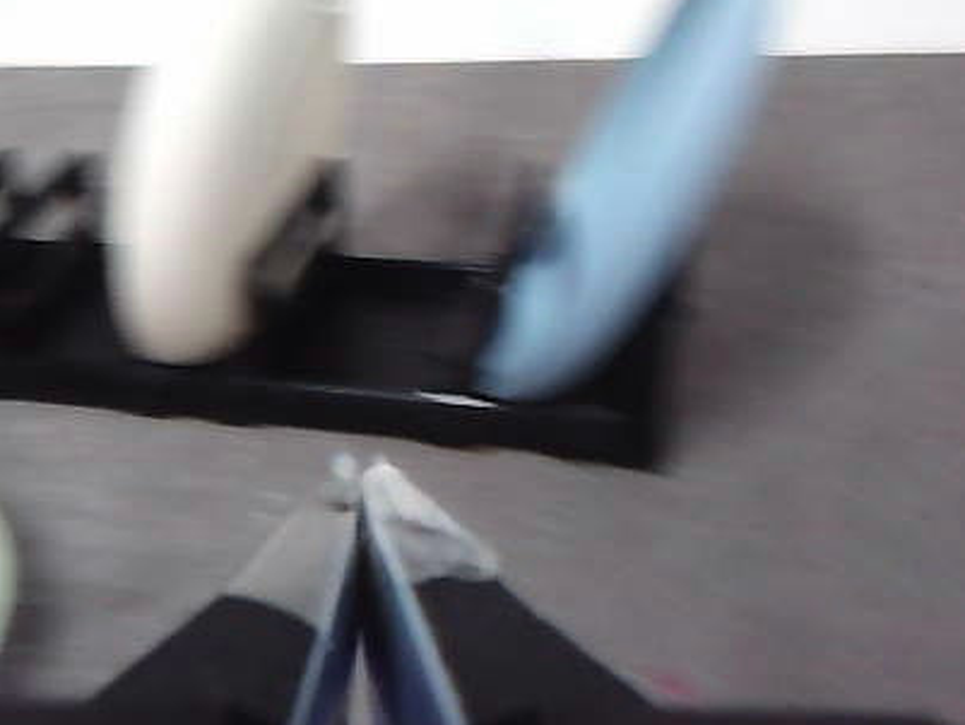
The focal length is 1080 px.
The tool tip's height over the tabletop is 199 mm.
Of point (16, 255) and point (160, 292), point (160, 292) is higher.
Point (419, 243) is 0 mm above the tabletop.
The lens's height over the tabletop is 292 mm.
